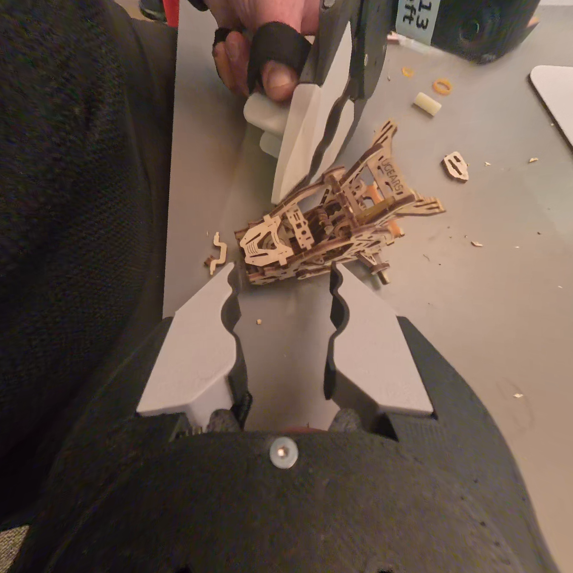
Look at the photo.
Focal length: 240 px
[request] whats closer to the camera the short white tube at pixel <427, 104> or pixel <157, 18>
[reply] short white tube at pixel <427, 104>
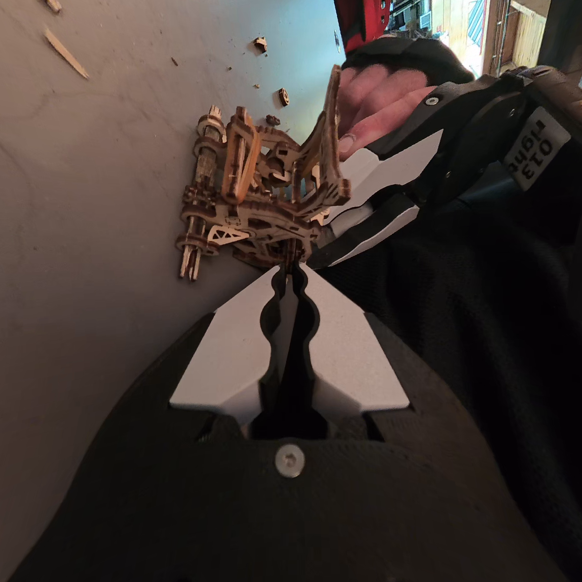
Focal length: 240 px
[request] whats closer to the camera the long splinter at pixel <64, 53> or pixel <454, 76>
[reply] long splinter at pixel <64, 53>
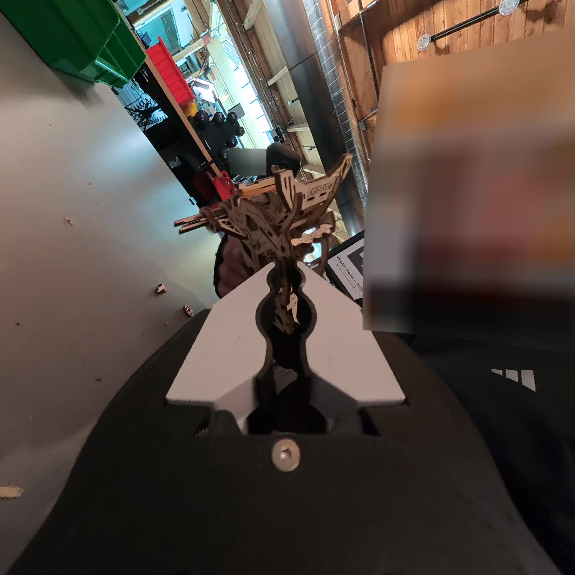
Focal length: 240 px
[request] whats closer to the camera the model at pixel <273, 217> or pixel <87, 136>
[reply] model at pixel <273, 217>
